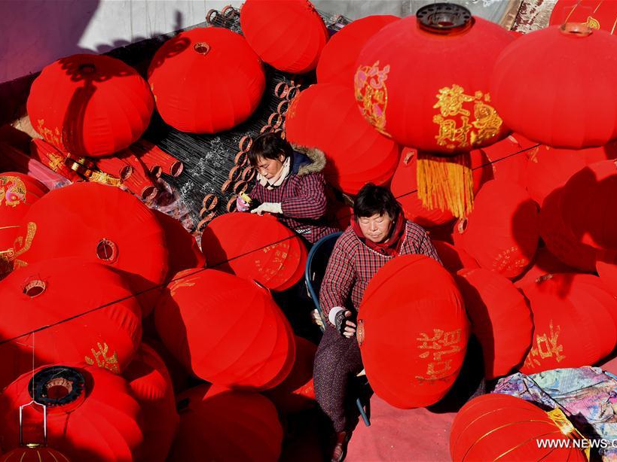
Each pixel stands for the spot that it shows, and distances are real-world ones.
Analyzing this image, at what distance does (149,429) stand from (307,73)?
4.61m

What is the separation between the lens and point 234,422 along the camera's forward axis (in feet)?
13.8

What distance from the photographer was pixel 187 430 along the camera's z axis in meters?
4.17

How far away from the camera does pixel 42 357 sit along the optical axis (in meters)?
3.83

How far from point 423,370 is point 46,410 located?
2029 mm

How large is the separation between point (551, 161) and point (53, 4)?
234 inches

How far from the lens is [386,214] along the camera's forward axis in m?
4.16

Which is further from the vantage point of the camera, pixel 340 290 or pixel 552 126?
pixel 340 290

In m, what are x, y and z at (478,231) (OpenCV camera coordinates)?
(1.38, 0.00, 5.40)

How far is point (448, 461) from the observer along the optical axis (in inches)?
178

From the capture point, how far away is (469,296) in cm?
467

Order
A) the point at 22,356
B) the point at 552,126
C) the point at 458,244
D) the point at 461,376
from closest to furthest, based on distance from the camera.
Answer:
1. the point at 552,126
2. the point at 22,356
3. the point at 461,376
4. the point at 458,244

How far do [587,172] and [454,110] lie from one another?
160 cm

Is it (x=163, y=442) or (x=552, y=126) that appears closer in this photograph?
(x=552, y=126)

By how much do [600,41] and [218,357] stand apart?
9.34 feet

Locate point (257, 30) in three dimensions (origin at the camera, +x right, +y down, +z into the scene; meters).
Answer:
(-0.52, -2.04, 6.75)

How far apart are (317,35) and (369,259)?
325 cm

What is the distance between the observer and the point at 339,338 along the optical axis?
455cm

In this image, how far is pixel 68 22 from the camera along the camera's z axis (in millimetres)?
7924

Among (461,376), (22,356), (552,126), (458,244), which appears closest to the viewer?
(552,126)

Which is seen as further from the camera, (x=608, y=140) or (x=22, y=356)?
(x=22, y=356)

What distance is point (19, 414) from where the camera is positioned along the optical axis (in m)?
3.35

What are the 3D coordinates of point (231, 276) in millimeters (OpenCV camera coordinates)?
(-539, 320, 4664)
